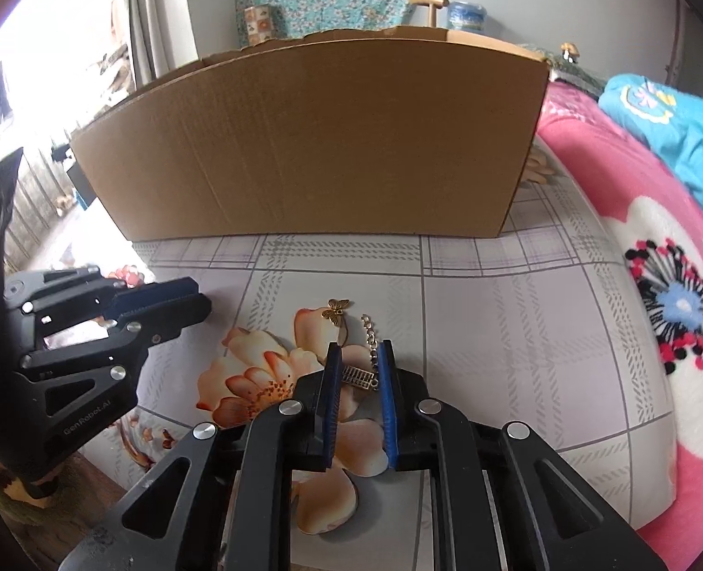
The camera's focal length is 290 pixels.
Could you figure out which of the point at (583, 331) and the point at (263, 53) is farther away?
point at (583, 331)

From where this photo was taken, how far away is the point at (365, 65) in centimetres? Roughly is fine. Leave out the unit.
9

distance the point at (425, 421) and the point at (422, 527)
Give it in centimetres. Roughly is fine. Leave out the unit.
6

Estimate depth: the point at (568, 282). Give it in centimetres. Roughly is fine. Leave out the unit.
13

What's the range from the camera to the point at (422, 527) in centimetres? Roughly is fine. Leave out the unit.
8

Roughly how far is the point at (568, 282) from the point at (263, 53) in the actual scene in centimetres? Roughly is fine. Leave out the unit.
19

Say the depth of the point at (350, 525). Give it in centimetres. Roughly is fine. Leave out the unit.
9

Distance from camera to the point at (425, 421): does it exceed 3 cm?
Yes.

